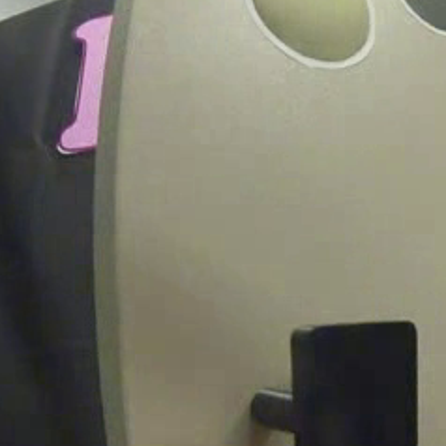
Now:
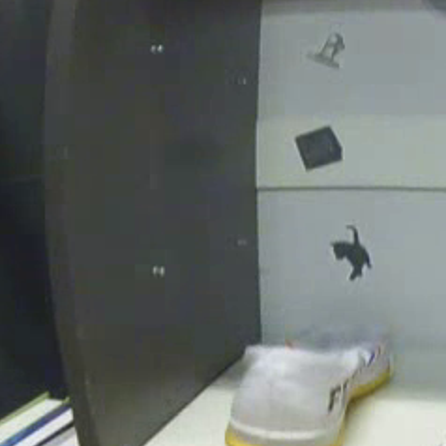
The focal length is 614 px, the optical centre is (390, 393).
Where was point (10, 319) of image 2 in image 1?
out of view
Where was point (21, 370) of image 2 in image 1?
out of view
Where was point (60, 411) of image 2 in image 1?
out of view
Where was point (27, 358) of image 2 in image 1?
out of view
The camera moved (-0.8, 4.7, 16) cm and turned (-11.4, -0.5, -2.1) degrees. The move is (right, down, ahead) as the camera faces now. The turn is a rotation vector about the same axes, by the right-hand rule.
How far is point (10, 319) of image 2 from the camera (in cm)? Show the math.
Match in image 1: out of view, so can't triangulate
Estimated depth ~ 65.8 cm
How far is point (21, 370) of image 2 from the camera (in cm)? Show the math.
Match in image 1: out of view, so can't triangulate
Estimated depth ~ 68.4 cm
